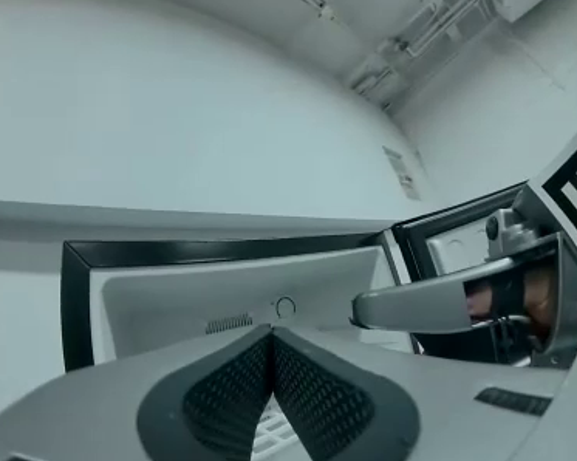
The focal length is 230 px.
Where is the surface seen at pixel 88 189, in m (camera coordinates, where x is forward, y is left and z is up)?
(0.536, 0.575, 0.107)

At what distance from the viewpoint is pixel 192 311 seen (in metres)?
0.34

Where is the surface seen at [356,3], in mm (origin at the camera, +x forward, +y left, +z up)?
(1297, -559, 1736)

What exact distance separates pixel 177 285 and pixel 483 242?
40.4 centimetres

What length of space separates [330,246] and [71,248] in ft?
0.79

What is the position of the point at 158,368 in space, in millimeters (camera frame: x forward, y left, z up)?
(64, 41, -46)

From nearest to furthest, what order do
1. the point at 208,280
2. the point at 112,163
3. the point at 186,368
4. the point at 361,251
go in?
the point at 186,368
the point at 208,280
the point at 361,251
the point at 112,163

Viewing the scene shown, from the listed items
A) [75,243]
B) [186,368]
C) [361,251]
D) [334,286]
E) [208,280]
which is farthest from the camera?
[334,286]

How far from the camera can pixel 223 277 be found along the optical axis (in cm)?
21.0

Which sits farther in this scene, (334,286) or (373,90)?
(373,90)

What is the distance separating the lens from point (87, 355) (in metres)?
0.11

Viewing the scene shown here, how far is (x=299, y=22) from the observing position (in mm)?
1395

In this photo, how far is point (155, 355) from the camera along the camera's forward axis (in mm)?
72

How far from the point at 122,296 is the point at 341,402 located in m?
0.17

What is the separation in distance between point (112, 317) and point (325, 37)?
7.347ft

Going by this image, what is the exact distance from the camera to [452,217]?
31.4cm

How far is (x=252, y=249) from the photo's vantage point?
207mm

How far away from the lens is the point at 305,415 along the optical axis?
8.4 centimetres

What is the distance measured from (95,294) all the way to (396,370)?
17.4cm

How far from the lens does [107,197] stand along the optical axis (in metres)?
0.57

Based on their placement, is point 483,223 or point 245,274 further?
point 483,223

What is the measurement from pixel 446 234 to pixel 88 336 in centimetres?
41.4

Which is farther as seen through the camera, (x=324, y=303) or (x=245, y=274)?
(x=324, y=303)
